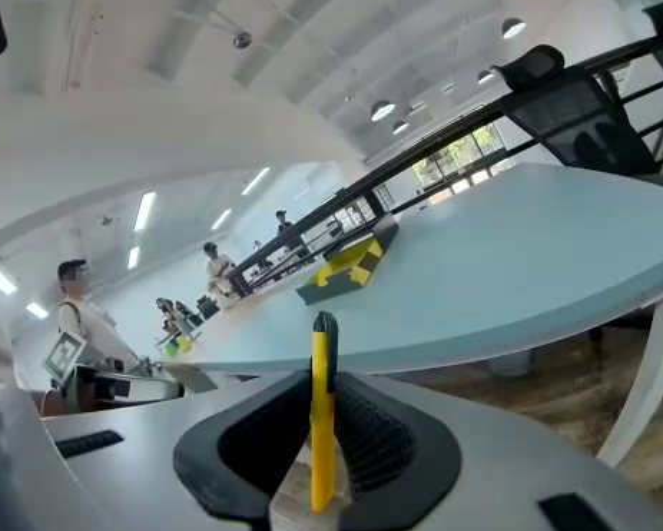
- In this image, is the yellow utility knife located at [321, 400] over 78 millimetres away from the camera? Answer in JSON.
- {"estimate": true}
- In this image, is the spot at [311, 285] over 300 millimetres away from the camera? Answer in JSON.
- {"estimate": true}
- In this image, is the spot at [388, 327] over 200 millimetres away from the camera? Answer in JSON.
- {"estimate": true}
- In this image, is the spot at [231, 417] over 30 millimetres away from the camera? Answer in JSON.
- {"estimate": true}
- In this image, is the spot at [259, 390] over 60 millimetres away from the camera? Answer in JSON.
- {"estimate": true}
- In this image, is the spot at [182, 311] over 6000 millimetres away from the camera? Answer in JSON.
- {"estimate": false}
